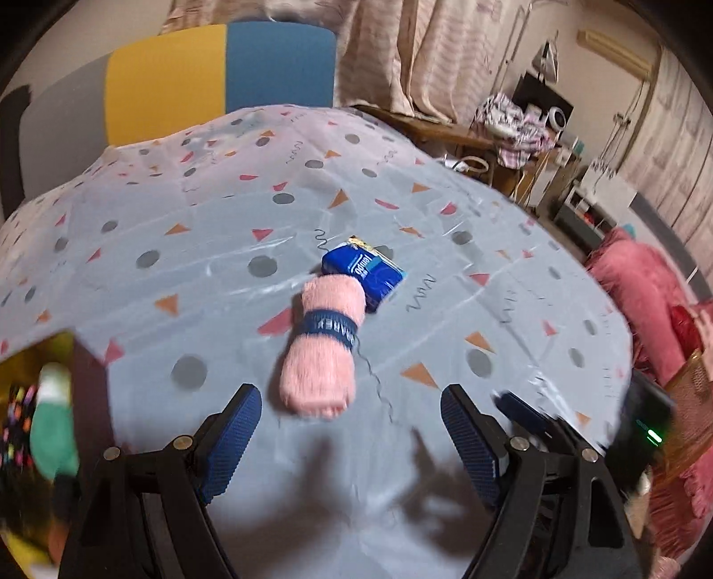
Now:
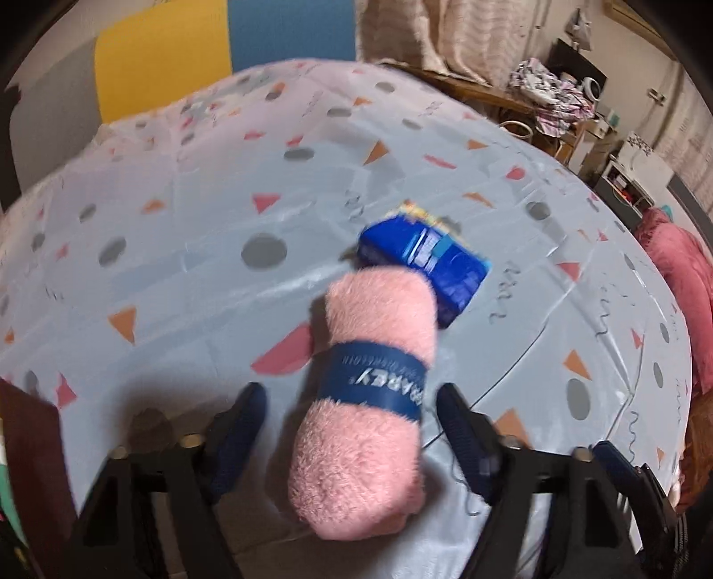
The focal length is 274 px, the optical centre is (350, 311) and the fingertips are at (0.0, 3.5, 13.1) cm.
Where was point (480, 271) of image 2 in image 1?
[398, 278]
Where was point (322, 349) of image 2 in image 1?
[298, 320]
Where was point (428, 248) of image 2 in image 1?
[364, 264]
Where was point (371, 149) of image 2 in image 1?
[335, 196]
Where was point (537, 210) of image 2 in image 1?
[460, 238]
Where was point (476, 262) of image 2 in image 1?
[396, 272]
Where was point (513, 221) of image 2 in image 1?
[438, 246]
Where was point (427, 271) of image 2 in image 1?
[361, 277]
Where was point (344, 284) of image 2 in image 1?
[312, 283]
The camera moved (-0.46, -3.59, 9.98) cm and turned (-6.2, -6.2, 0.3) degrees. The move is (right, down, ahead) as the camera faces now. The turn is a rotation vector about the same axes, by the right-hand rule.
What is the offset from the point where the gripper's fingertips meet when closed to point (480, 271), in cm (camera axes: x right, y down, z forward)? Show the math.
In image 1: (398, 278)
Lens distortion: too large to triangulate
Depth: about 14.9 cm
Right of the camera: about 7.7 cm
Down from the camera: about -2.4 cm
From the fingertips = (right, down, depth) - fingertips = (7.7, -2.4, 14.9) - (0.0, 3.5, 13.1) = (7.7, -5.9, 1.8) cm
Would closing now pinch that exact spot? no
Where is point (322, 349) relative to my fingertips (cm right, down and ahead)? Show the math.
In image 1: (298, 320)
Lens distortion: small
With the camera's turn undone = (298, 320) rotated by (6.2, 6.2, -0.3) degrees = (328, 291)
Shift in y = 291 - 349 = -58 px
Pixels from centre = 291 - 311 = -20 px
Depth = (focal length * move down - pixels from centre * move ahead) / shift = (274 * (-3.59) - (-20) * 9.98) / (-58) = (-983.66 - (-199.6)) / (-58) = -784.06 / (-58) = 13.5 cm
Right of the camera = (x - centre x) * depth / focal length = (322 - 350) * 13.5 / 274 = -1.4 cm
Down from the camera = (y - centre y) * depth / focal length = (349 - 311) * 13.5 / 274 = 1.9 cm
From the fingertips = (right, down, depth) - fingertips = (-1.4, 1.9, 13.5) - (0.0, 3.5, 13.1) = (-1.4, -1.6, 0.4) cm
Would closing now pinch that exact spot? maybe
